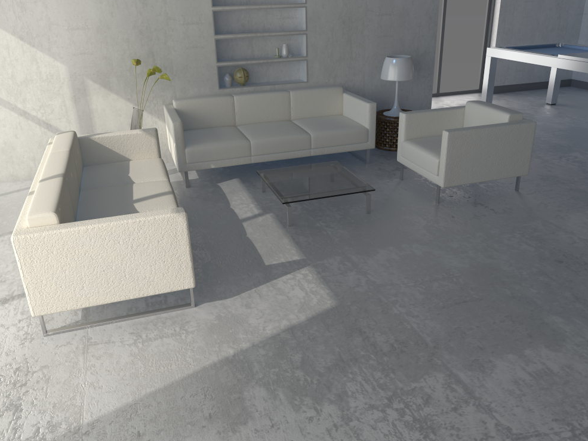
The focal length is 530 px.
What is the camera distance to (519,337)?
2.59 m

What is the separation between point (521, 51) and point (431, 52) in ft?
4.22

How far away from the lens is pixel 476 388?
89.5 inches

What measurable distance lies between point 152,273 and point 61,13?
308 cm

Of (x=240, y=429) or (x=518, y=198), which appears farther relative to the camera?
(x=518, y=198)

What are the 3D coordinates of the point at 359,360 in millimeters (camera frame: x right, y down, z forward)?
(306, 655, 2468)

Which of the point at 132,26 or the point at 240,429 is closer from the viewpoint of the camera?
the point at 240,429

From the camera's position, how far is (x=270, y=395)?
228cm

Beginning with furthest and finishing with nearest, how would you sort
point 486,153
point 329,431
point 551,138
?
point 551,138 > point 486,153 > point 329,431

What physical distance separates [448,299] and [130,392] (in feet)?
5.60

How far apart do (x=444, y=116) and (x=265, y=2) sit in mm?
2149

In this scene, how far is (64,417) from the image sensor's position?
220 centimetres

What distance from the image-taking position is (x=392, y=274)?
10.5 ft

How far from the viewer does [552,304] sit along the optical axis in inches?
112

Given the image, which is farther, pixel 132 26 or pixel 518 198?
pixel 132 26

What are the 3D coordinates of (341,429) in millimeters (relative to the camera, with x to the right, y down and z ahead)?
(186, 826, 2091)

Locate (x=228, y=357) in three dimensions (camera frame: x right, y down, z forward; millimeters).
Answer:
(-310, 650, 2522)

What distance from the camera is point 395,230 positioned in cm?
376

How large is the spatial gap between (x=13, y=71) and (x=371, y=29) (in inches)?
135

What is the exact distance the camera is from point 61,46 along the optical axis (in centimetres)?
469

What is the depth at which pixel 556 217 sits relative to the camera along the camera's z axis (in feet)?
12.7

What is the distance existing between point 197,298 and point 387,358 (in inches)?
44.7

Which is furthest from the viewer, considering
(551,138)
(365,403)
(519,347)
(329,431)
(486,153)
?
(551,138)
